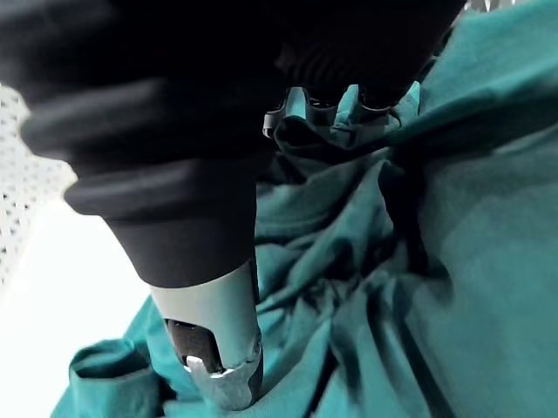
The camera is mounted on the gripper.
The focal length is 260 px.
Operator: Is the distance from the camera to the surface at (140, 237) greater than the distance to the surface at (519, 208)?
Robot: Nope.
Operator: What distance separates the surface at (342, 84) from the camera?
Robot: Around 8 centimetres.
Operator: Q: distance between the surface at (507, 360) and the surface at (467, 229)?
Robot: Around 4 centimetres.
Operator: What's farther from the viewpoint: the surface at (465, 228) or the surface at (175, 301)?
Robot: The surface at (465, 228).
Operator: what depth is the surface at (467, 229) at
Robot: Around 10 centimetres.
